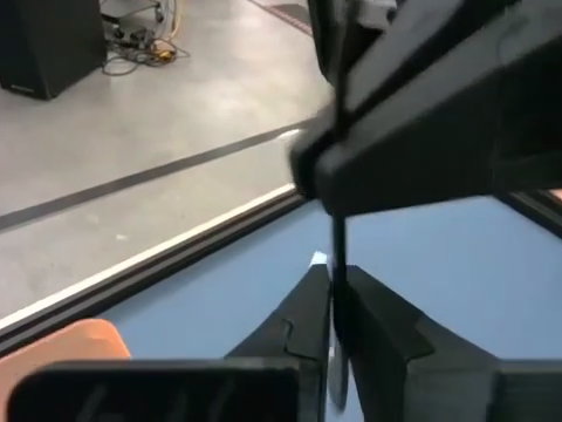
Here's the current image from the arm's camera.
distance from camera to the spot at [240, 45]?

321 centimetres

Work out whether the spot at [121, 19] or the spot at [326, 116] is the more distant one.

The spot at [121, 19]

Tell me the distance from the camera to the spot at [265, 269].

41 centimetres

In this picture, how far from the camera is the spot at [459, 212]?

53 centimetres

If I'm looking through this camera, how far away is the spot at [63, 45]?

213 centimetres

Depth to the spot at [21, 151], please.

180 centimetres

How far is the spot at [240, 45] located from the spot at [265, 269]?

318 centimetres

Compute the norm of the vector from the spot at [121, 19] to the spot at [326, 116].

345 centimetres

